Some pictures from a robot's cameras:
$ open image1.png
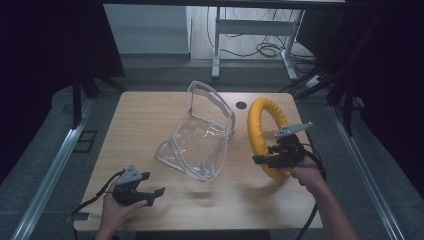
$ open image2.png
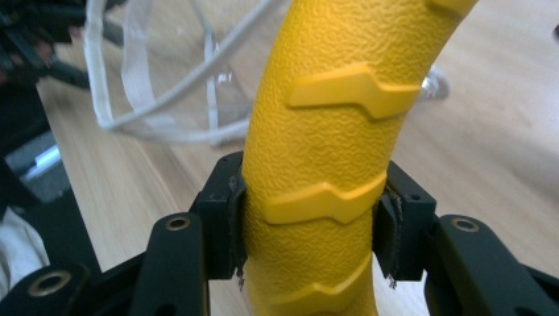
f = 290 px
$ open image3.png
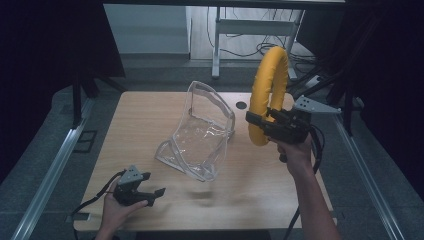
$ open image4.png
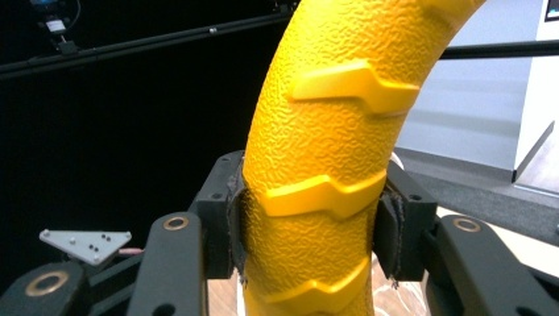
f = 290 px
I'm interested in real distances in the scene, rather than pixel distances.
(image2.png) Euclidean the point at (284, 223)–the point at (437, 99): 27.6cm
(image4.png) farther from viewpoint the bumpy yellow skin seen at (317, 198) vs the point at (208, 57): The point at (208, 57)
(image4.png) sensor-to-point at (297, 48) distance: 6.5cm
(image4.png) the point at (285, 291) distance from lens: 7.9cm
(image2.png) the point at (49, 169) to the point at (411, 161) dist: 159.4cm
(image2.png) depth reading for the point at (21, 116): 38.2cm
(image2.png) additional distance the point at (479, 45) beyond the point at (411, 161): 4.9cm
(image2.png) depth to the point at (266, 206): 7.1cm
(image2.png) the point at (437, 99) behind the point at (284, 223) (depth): 21.4cm
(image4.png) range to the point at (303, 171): 6.9cm
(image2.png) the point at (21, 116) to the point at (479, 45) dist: 57.1cm
